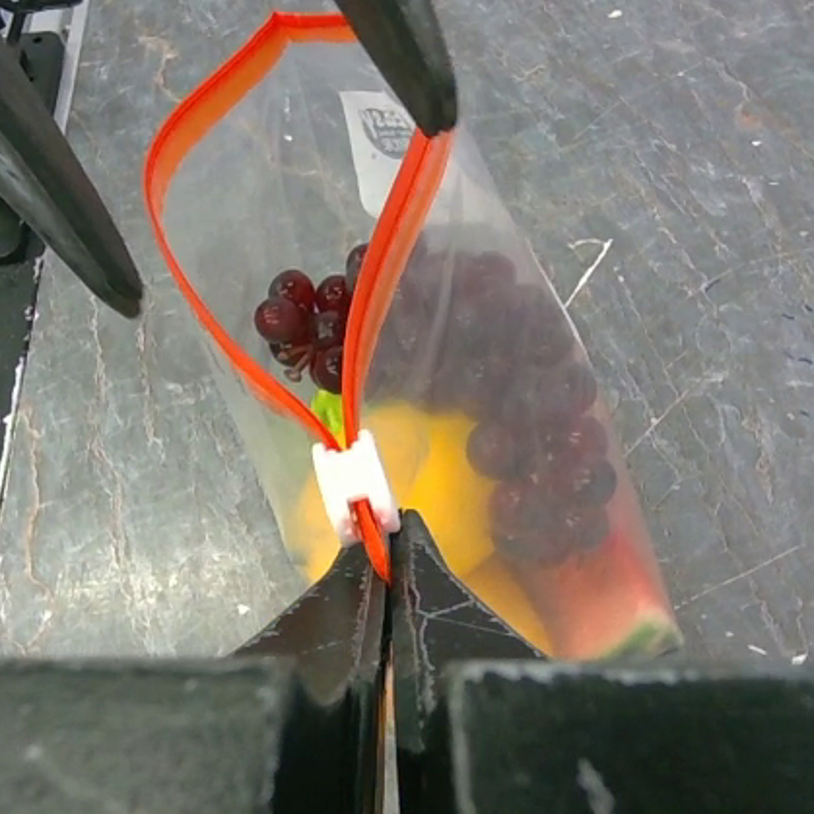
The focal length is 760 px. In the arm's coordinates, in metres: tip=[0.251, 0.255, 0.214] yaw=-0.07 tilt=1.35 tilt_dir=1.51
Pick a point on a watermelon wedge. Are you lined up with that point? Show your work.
Watermelon wedge: pixel (616, 616)
Spot straight below the gripper: (390, 519)
Offset right in the image ≈ 0.096 m
Offset up in the image ≈ 0.025 m (as if seen from straight overhead; perspective puts the point's pixel below the landing spot)
Image right, in the arm's axes = (cos(yaw), sin(yaw)) = (cos(-0.07), sin(-0.07)) = (0.998, -0.070)
Image up, in the arm's axes = (-sin(yaw), cos(yaw)) = (0.070, 0.998)
Move = offset right × image right + offset up × image up = 0.096 × (0.998, -0.070) + 0.025 × (0.070, 0.998) = (0.098, 0.018) m
New position = tip + move = (0.251, 0.255) + (0.098, 0.018) = (0.349, 0.273) m
Distance to move = √(0.098² + 0.018²) = 0.100 m
Lined up (within 0.02 m)? 0.100 ≥ 0.02, so no
